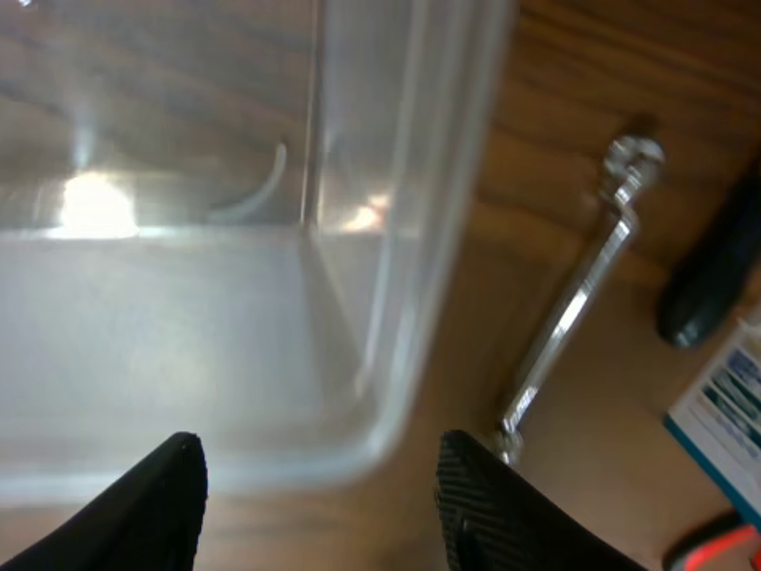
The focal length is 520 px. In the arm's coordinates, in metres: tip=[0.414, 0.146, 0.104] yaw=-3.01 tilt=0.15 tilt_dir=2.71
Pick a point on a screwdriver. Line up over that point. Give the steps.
Screwdriver: pixel (703, 292)
Spot straight below the gripper: (276, 229)
Error right in the image ≈ 0.172 m
Error up in the image ≈ -0.027 m
Image right, in the arm's axes = (cos(yaw), sin(yaw)) = (cos(-3.01), sin(-3.01)) = (-0.991, -0.131)
Image up, in the arm's axes = (-sin(yaw), cos(yaw)) = (0.131, -0.991)
Move = error right × image right + error up × image up = 0.172 × (-0.991, -0.131) + (-0.027) × (0.131, -0.991) = (-0.174, 0.004) m
Goal = tip + move = (0.414, 0.146) + (-0.174, 0.004) = (0.240, 0.150) m
Length of the move = √((-0.174)² + 0.004²) = 0.174 m
Already lined up (within 0.02 m)? 0.174 ≥ 0.02, so no
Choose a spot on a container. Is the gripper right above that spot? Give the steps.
Container: pixel (143, 184)
Spot straight below the gripper: (276, 229)
Error right in the image ≈ -0.046 m
Error up in the image ≈ 0.018 m
Image right, in the arm's axes = (cos(yaw), sin(yaw)) = (cos(-3.01), sin(-3.01)) = (-0.991, -0.131)
Image up, in the arm's axes = (-sin(yaw), cos(yaw)) = (0.131, -0.991)
Move = error right × image right + error up × image up = -0.046 × (-0.991, -0.131) + 0.018 × (0.131, -0.991) = (0.048, -0.012) m
Goal = tip + move = (0.414, 0.146) + (0.048, -0.012) = (0.462, 0.134) m
Length of the move = √(0.048² + (-0.012)²) = 0.049 m
Lined up (within 0.02 m)? 0.049 ≥ 0.02, so no
